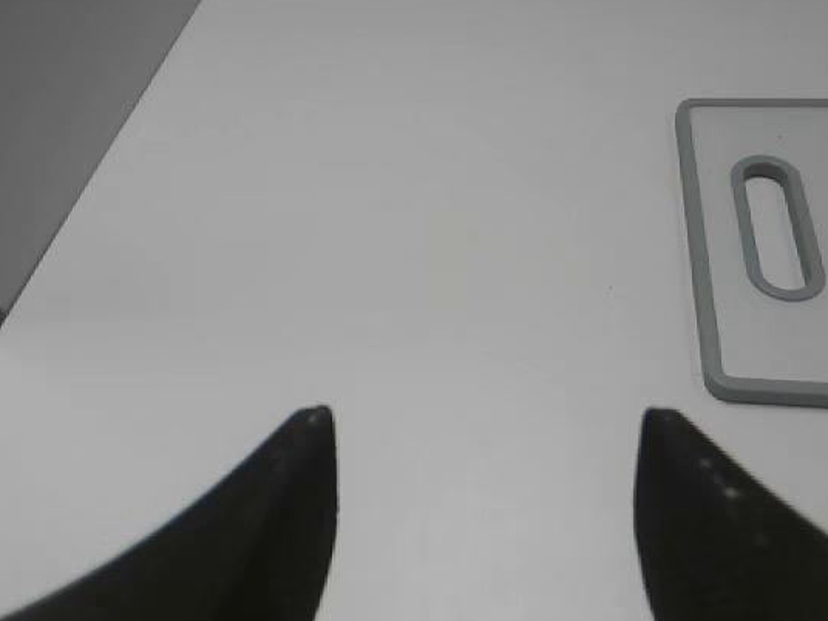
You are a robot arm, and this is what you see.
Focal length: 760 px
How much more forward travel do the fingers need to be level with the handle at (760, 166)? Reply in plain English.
Projected onto the approach axis, the distance from the fingertips to the handle at (760, 166) comes to 36.5 centimeters.

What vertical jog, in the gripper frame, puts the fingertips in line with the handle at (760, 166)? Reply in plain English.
In the gripper's own frame, the vertical correction needed to align with the handle at (760, 166) is 3.7 centimeters down.

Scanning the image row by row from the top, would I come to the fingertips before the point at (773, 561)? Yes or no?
Yes.

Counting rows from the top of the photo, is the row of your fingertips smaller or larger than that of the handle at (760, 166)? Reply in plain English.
The row number is larger for the fingertips.

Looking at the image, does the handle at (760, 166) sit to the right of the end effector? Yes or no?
Yes

